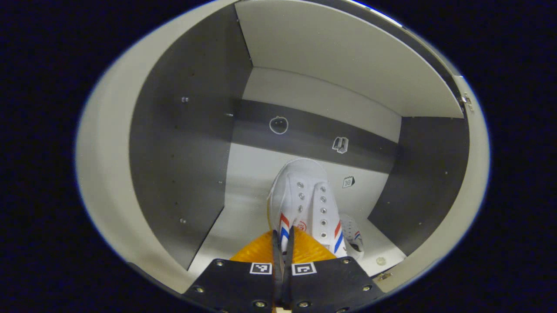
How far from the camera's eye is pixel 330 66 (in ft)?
0.82

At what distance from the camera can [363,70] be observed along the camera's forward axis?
217 mm

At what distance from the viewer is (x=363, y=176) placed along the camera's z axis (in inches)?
17.57
